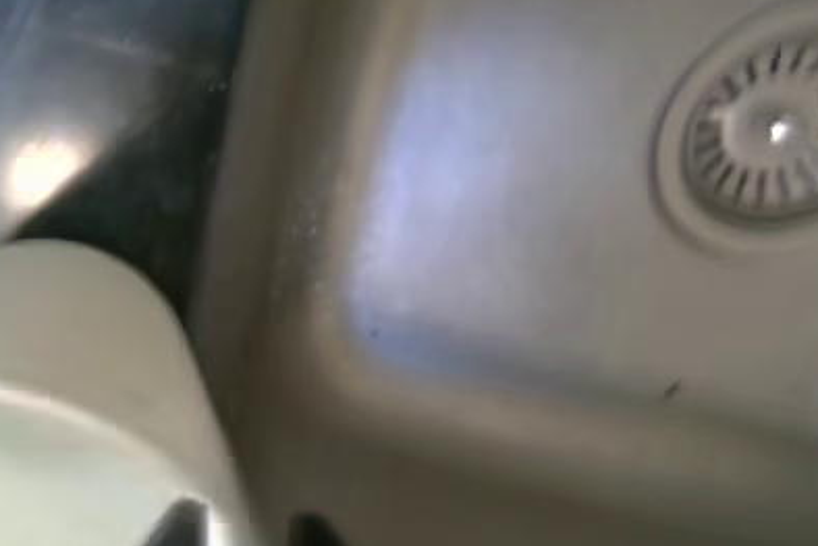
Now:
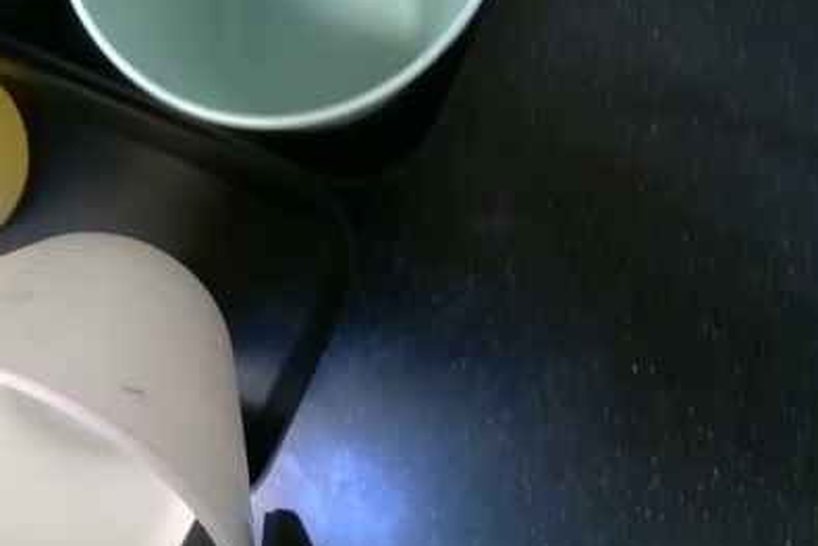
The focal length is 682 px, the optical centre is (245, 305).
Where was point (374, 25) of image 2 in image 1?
out of view
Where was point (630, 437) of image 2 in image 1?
out of view
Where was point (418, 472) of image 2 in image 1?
out of view
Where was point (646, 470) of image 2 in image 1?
out of view
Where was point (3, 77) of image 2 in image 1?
out of view
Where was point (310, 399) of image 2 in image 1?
out of view
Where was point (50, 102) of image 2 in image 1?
out of view
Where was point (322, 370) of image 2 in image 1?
out of view
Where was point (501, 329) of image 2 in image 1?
out of view
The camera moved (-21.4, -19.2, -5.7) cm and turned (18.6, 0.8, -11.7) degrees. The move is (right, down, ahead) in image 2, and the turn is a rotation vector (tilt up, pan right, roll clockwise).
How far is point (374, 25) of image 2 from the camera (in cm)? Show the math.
Same point in image 1: out of view, so can't triangulate
Depth by eye ≈ 17.5 cm
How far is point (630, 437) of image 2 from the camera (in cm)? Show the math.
Same point in image 1: out of view, so can't triangulate
Depth by eye ≈ 18.0 cm
